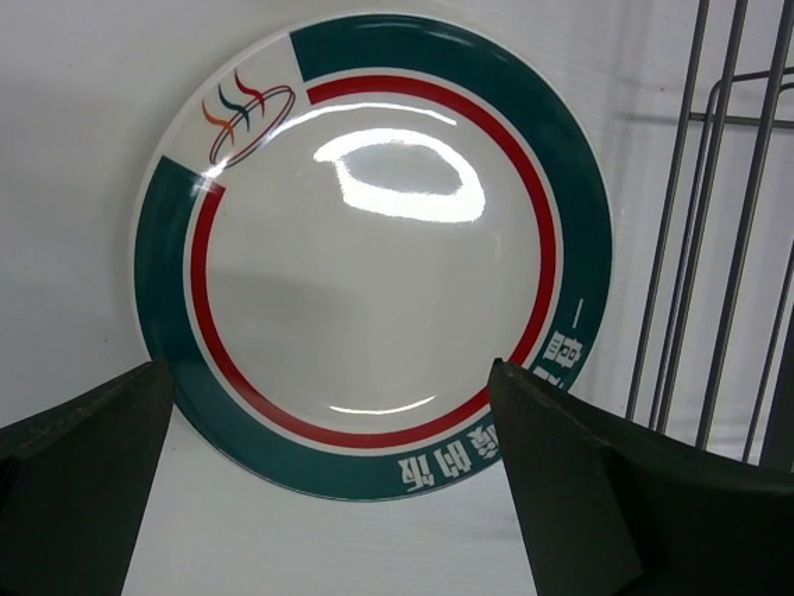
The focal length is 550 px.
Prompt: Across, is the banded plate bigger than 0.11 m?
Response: yes

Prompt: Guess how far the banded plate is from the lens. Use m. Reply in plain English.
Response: I'd say 0.232 m.

